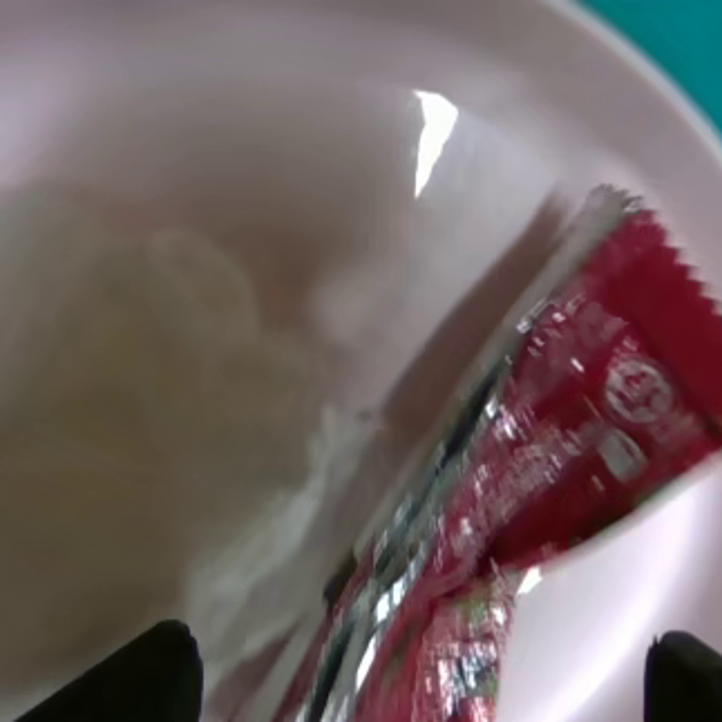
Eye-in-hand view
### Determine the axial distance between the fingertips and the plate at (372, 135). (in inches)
approximately 2.0 in

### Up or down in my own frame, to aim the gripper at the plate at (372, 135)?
up

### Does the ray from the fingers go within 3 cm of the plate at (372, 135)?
no

